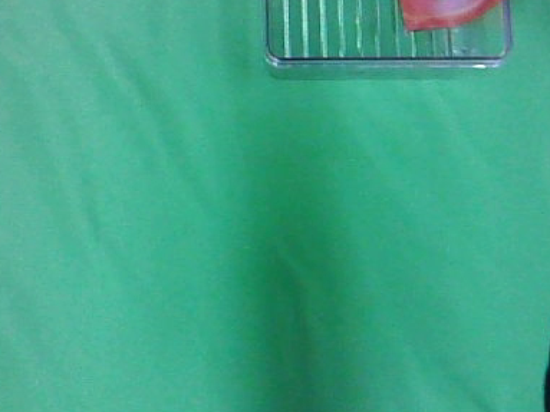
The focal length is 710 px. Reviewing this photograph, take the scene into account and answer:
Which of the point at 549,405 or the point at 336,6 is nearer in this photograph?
the point at 549,405

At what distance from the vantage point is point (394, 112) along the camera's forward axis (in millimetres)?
422

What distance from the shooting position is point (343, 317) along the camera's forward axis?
0.41 m

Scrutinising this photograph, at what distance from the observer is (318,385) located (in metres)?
0.41

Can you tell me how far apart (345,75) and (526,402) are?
0.21 m

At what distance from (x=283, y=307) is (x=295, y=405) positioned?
54 millimetres

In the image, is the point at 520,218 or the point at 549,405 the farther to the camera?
the point at 520,218

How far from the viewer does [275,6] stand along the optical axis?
41.9cm

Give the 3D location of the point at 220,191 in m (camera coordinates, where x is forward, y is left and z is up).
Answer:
(0.408, 0.032, 0.008)

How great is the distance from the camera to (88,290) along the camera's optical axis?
15.63 inches

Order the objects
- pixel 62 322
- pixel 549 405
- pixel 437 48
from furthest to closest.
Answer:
1. pixel 437 48
2. pixel 62 322
3. pixel 549 405

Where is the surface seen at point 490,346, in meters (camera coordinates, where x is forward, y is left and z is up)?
(0.416, -0.123, -0.080)

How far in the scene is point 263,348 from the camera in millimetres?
403

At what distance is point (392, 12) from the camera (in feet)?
1.40

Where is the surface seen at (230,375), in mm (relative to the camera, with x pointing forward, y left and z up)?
(401, 25, -94)

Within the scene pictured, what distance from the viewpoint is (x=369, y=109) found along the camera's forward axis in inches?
16.56

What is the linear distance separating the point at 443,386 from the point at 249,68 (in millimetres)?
215

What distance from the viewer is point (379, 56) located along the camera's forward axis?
16.67 inches

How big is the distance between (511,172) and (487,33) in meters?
0.09

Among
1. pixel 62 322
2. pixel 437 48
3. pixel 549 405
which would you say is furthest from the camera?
pixel 437 48

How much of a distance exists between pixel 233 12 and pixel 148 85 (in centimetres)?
6.7

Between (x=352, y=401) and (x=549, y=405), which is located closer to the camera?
(x=549, y=405)

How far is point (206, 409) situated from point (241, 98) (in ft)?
0.58
